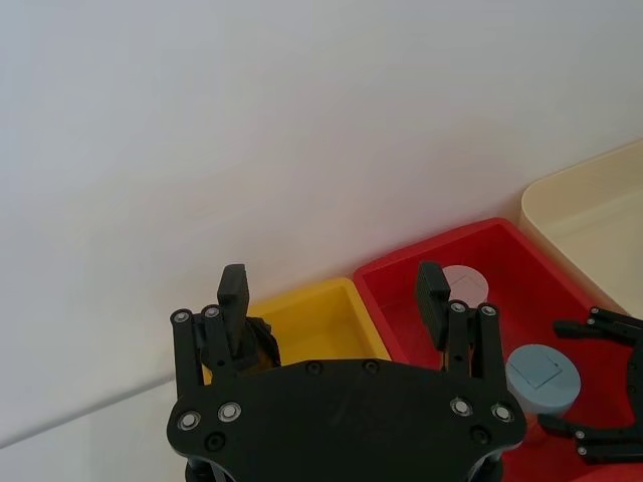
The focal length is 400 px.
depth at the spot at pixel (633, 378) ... 24.7 cm
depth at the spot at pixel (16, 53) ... 20.3 cm
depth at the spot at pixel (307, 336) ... 43.0 cm
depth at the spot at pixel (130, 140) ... 25.0 cm
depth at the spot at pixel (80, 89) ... 22.3 cm
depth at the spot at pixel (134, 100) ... 23.8 cm
